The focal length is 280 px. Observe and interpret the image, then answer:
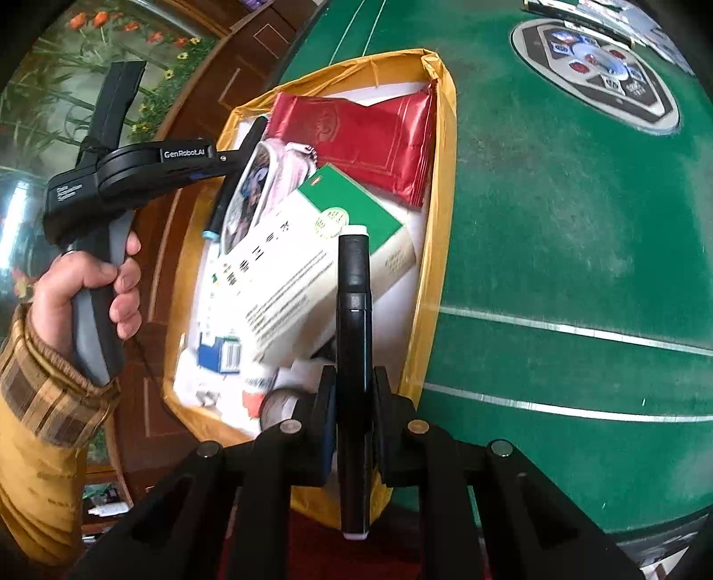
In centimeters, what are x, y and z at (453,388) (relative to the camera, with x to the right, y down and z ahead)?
(5.9, 5.0, 14.9)

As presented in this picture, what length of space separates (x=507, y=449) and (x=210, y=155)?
23.3 cm

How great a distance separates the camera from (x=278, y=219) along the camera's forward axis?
0.15 m

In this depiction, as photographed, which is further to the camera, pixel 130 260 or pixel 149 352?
pixel 149 352

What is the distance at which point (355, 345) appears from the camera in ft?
0.36

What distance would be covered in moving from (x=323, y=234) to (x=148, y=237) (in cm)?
86.7

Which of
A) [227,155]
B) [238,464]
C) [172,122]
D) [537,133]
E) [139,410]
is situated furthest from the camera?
[139,410]

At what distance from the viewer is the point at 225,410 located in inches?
7.85

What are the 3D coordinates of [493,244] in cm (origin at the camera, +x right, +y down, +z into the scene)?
(8.4, -3.5, 14.9)

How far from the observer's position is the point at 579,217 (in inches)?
4.83

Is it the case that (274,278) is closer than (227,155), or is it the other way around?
(274,278)

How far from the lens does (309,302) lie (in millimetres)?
133

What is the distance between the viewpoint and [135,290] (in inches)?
5.84

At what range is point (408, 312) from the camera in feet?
0.54

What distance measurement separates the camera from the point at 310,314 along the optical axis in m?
0.14

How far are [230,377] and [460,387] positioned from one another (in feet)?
0.54

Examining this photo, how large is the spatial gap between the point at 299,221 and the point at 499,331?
12.8cm

